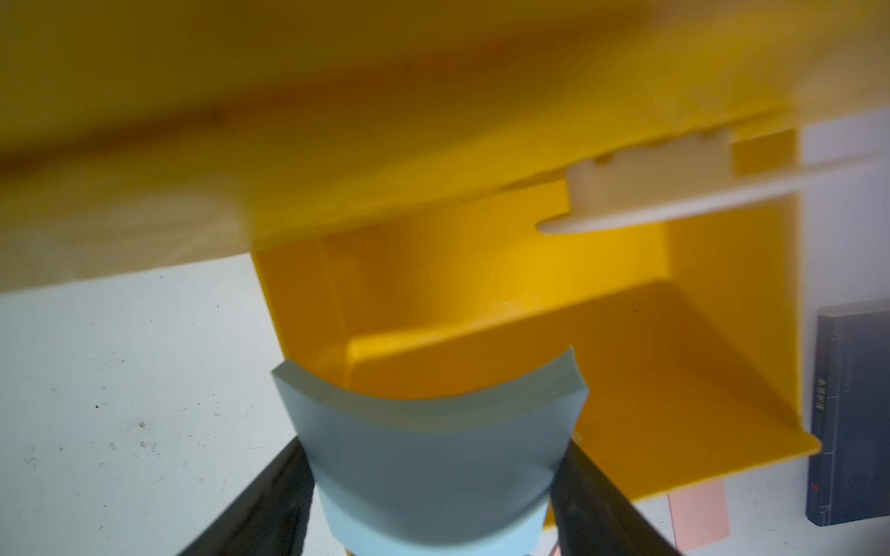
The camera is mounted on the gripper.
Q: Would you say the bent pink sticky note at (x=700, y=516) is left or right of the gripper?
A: right
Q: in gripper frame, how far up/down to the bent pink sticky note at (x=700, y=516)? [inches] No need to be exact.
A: down 9
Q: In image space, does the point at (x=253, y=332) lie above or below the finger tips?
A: above
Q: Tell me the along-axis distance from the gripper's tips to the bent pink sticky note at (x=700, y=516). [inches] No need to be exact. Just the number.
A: 4
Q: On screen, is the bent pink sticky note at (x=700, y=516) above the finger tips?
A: no
